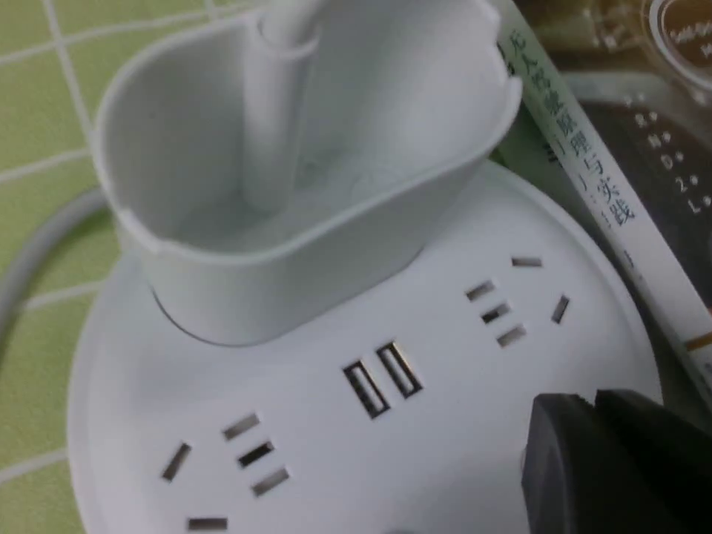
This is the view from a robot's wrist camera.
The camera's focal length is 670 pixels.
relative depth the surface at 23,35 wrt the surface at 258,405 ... 0.058 meters
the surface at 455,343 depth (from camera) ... 0.152 meters
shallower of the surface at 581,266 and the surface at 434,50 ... The surface at 434,50
